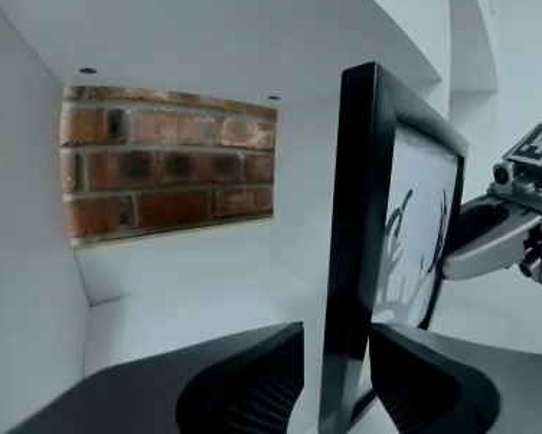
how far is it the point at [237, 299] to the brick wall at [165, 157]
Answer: 21.8 cm
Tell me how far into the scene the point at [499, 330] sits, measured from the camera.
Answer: 13.6 cm
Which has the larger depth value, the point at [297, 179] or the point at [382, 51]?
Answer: the point at [297, 179]
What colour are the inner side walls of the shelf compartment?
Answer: The inner side walls of the shelf compartment are white.
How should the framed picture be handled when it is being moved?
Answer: It should be gripped gently but securely by the edges of its frame, without pressing on the picture's front surface.
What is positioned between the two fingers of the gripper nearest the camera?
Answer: The edge of a picture frame
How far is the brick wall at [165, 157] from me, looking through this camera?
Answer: 31.3 cm
